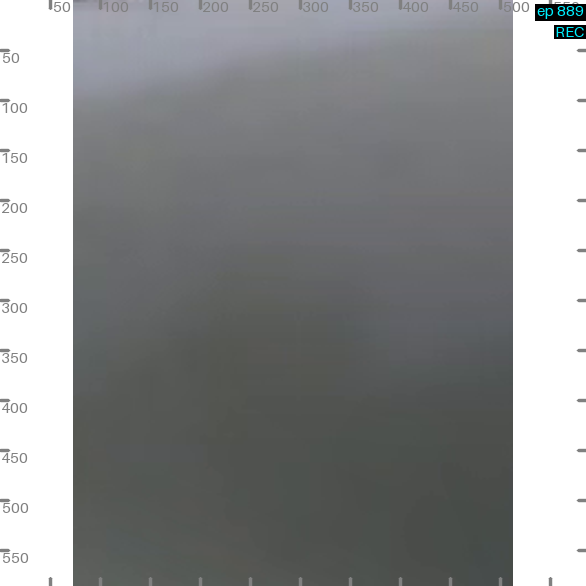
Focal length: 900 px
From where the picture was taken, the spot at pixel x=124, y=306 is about 59 millimetres away.
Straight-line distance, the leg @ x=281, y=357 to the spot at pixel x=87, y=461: 15 millimetres.
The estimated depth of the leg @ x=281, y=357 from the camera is 55 millimetres.
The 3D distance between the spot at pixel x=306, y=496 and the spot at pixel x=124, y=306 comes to 17 millimetres.
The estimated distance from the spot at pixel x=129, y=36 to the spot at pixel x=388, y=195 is 24 millimetres.
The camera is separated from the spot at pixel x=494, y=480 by 50 millimetres.
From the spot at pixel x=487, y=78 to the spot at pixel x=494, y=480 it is 23 millimetres.
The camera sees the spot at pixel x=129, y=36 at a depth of 63 millimetres.
